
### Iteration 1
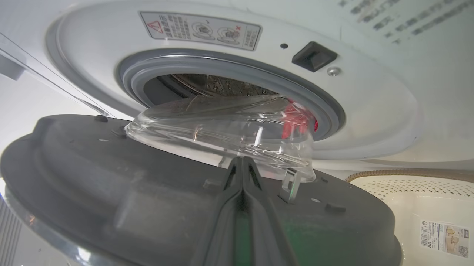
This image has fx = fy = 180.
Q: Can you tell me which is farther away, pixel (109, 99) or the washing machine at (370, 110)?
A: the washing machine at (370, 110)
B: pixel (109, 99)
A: B: pixel (109, 99)
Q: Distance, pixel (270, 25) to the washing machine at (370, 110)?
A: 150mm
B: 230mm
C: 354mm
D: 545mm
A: A: 150mm
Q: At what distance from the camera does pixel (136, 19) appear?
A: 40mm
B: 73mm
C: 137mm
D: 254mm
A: C: 137mm

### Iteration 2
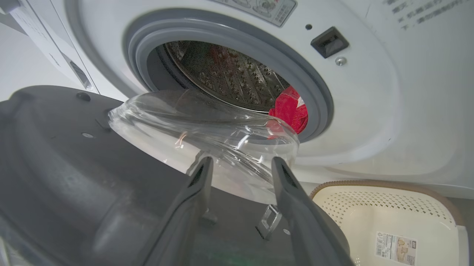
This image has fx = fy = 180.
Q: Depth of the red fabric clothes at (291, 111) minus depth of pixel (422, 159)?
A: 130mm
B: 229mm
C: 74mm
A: A: 130mm
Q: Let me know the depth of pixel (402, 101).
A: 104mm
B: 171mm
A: B: 171mm
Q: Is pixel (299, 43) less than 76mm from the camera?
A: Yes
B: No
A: B: No
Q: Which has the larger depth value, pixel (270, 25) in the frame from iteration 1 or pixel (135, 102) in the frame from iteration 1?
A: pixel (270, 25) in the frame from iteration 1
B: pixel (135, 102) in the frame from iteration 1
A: B: pixel (135, 102) in the frame from iteration 1
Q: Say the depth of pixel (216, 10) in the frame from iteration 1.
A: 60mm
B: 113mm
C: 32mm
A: B: 113mm
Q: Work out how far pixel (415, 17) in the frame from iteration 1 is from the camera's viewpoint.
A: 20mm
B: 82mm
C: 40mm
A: B: 82mm
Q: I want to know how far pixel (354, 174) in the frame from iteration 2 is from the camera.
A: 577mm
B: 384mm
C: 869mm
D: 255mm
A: B: 384mm
